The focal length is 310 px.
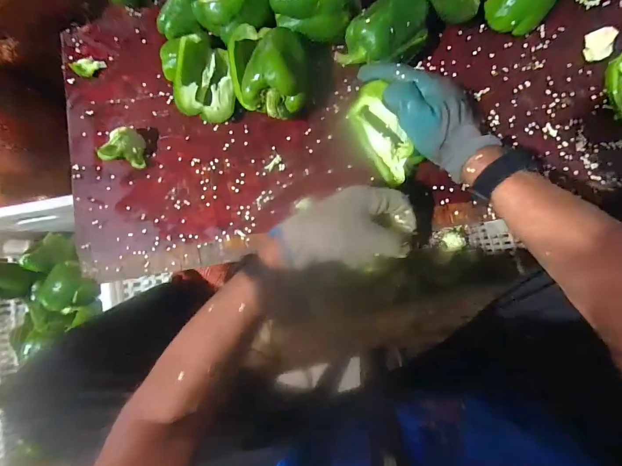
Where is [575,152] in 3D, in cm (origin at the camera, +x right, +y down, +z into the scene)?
(32.2, -9.7, 37.7)

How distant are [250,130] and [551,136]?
0.38m

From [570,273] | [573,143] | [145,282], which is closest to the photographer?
[570,273]

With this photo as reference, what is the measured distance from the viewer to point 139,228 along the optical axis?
0.42 m

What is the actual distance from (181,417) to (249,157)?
300 millimetres

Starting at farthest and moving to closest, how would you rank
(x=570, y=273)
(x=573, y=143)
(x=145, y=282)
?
(x=145, y=282) → (x=573, y=143) → (x=570, y=273)

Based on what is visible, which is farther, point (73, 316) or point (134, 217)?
point (73, 316)

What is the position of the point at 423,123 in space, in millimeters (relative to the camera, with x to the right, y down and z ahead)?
(112, -110, 311)

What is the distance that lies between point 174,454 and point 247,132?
353mm

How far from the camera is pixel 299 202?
1.313 ft

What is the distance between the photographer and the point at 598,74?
1.215 ft

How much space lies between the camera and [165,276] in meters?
0.67

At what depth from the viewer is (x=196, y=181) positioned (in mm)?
416

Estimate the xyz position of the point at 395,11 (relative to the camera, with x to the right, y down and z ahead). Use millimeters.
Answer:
(91, -241, 337)

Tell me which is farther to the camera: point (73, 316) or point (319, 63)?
point (73, 316)

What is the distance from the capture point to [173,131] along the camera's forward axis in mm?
423

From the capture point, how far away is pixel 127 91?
43.7 cm

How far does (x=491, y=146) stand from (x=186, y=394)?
0.36 meters

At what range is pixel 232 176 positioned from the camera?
0.41m

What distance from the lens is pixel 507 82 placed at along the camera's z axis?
1.272 ft

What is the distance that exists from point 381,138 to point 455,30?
18.2cm

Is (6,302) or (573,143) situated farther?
(6,302)

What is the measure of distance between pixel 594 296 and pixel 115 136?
1.671ft
